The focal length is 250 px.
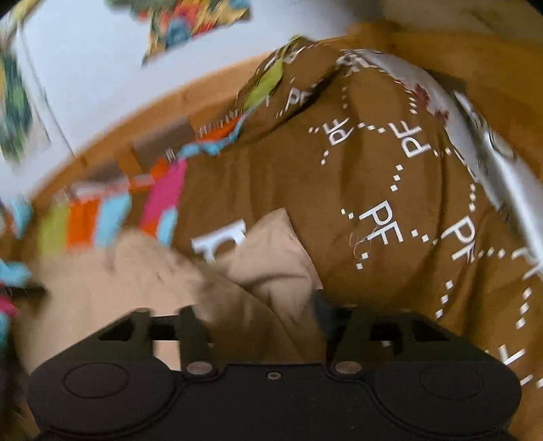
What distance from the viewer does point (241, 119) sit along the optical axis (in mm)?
323

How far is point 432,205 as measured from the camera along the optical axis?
15.6cm

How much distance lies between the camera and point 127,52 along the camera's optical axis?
35.1cm

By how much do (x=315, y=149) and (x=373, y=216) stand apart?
3.57 inches

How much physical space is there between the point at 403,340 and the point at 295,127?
245 mm

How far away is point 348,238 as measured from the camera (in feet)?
0.616

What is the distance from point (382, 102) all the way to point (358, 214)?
4.03 inches

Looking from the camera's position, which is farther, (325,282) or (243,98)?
(243,98)

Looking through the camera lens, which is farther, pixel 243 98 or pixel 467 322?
pixel 243 98

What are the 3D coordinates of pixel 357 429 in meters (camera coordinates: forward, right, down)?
(0.035, 0.015, 0.036)

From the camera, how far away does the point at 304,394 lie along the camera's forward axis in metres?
0.046

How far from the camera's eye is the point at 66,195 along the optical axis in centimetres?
46.8

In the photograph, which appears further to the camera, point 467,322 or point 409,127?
point 409,127

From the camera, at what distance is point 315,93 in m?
0.238

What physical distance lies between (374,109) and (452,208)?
105mm

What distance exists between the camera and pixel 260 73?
1.072 feet

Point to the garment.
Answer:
[271,265]

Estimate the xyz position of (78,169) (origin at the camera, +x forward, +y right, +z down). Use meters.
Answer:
(0.439, -0.451, -0.149)
